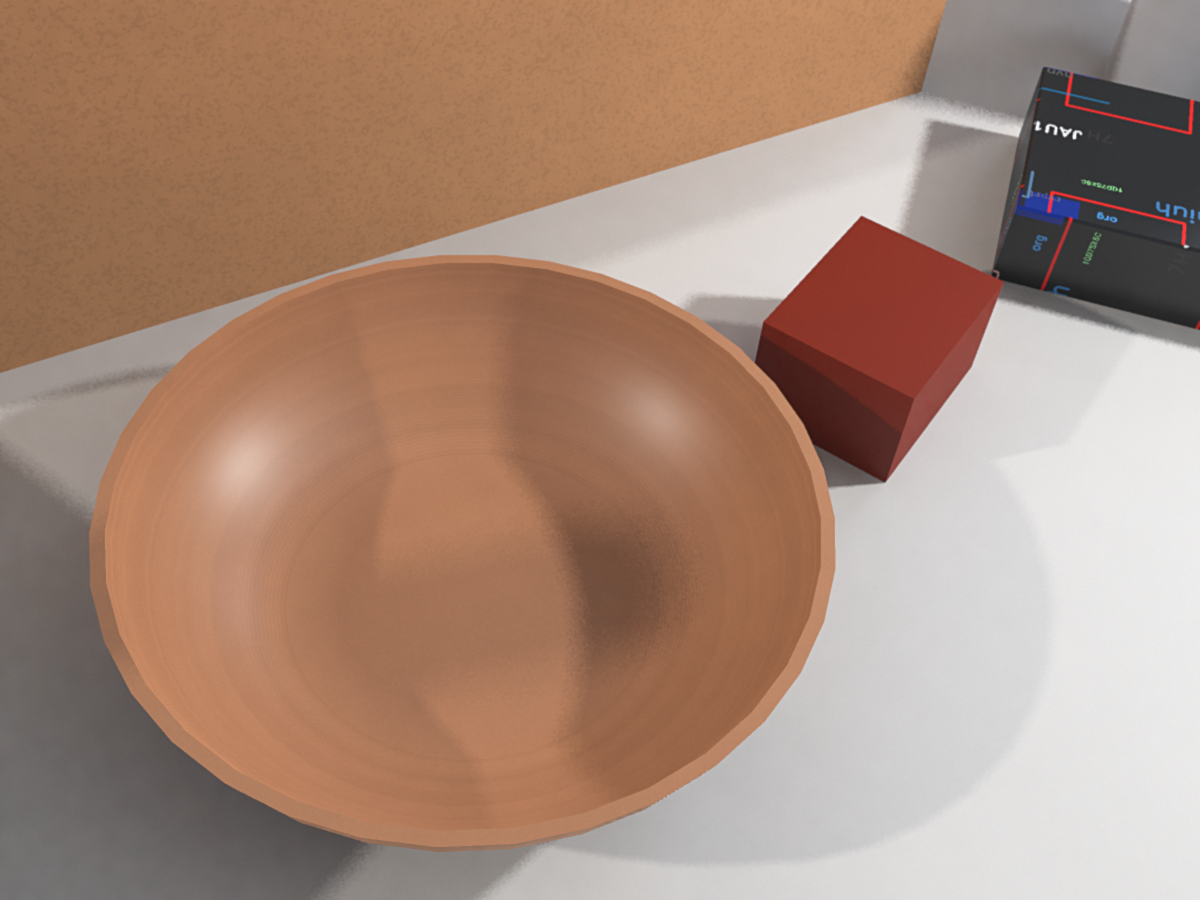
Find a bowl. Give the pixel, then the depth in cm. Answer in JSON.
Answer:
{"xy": [462, 551], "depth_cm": 32.2}

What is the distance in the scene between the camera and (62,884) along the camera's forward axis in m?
0.27

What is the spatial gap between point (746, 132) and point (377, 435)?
0.17 m

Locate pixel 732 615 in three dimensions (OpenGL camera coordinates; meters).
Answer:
(0.029, -0.036, -0.302)

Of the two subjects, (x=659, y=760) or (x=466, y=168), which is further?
(x=466, y=168)

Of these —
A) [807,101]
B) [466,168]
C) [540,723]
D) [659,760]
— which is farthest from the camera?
[807,101]

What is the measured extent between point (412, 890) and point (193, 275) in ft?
0.58

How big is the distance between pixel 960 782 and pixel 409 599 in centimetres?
12.7

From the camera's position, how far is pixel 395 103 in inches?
14.06

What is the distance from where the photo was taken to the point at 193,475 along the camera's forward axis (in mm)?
309

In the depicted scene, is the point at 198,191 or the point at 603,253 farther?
the point at 603,253

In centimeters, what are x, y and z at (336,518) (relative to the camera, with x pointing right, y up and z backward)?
(-6.2, -1.6, -32.6)

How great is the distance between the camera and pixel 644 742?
28.3 cm

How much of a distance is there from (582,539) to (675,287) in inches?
3.81

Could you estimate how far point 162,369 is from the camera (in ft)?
1.18

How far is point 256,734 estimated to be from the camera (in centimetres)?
27.6

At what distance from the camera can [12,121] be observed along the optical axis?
12.14 inches

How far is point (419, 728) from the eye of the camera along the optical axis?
0.29m
